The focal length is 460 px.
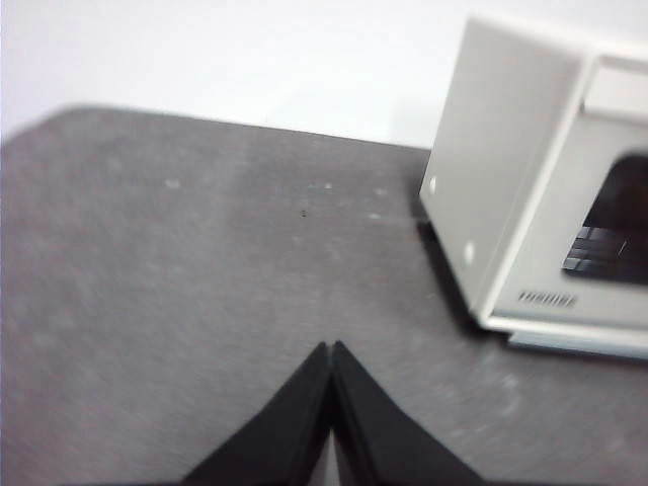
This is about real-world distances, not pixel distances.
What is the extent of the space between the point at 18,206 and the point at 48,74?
36.8 centimetres

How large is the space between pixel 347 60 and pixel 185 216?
377 mm

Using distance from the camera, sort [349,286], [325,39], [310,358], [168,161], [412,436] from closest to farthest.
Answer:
1. [412,436]
2. [310,358]
3. [349,286]
4. [168,161]
5. [325,39]

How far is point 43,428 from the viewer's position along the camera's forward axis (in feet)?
0.759

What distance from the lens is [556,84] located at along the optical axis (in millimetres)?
253

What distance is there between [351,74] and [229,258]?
0.417m

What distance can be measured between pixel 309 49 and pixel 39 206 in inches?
16.64

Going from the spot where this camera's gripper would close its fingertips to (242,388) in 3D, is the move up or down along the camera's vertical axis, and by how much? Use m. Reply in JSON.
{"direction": "down", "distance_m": 0.056}

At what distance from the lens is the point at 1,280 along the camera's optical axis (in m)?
0.320

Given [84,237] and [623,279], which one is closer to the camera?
[623,279]

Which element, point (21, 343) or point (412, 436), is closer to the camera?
point (412, 436)

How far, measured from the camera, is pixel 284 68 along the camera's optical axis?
68.0 cm

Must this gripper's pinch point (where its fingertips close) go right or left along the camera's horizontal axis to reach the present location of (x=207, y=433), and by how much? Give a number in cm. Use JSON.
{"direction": "left", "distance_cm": 6.7}

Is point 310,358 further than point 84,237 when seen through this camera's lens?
No

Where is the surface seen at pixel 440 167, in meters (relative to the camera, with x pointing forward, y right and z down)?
(0.429, 0.102, -0.071)

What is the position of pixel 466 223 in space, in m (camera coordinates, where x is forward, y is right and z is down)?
(0.357, 0.104, -0.016)

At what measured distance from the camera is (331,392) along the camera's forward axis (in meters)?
0.107

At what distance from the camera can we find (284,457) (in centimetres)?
7.2

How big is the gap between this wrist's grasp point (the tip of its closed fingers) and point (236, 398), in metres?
0.164

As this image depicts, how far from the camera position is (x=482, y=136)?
34.4cm

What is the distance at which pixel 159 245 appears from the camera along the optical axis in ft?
1.272

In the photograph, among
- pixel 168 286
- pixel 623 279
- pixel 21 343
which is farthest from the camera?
pixel 168 286

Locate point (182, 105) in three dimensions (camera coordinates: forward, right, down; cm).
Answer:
(70.3, -22.7, -21.0)

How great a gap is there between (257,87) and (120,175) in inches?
11.14

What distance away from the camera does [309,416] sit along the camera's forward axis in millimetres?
88

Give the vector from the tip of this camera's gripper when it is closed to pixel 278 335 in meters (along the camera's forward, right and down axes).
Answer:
(0.192, -0.037, 0.034)

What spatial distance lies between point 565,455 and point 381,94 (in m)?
0.562
